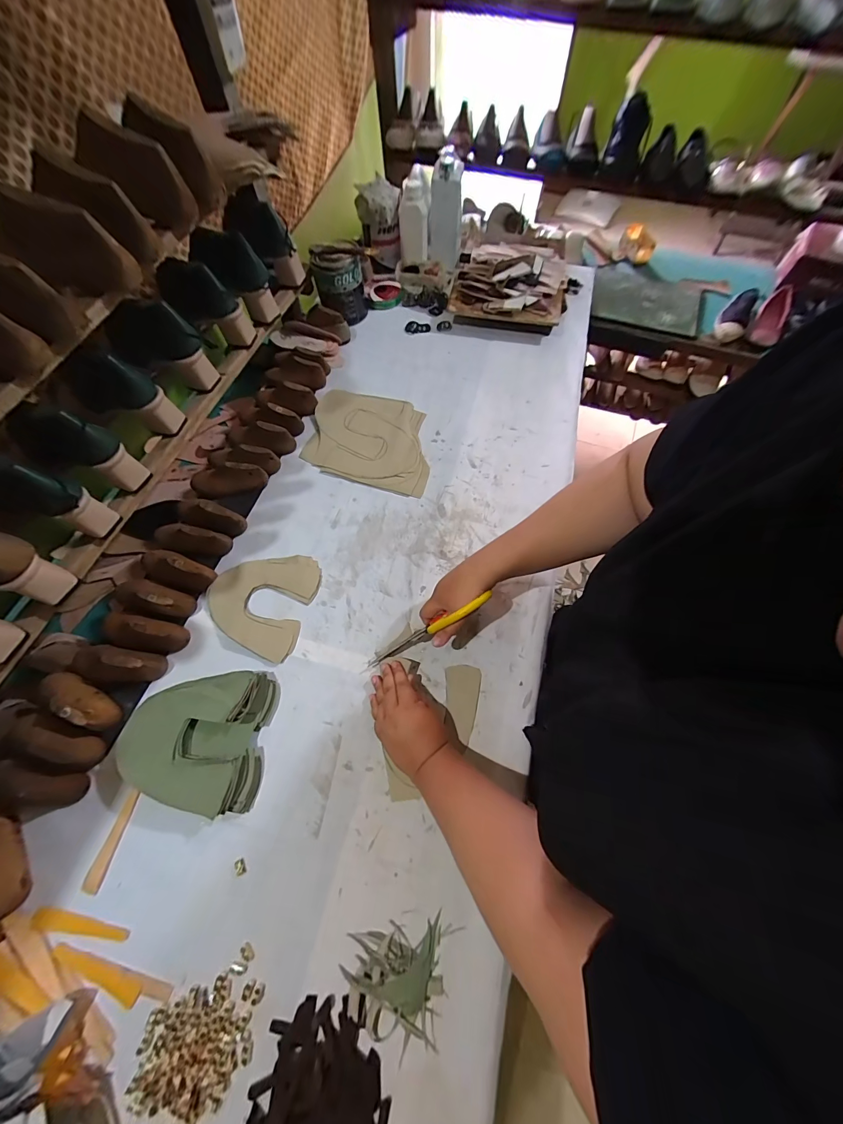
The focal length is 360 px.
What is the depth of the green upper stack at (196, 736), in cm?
48.8
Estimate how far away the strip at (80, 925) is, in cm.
42.7
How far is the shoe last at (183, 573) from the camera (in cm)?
58.5
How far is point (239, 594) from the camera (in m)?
0.57
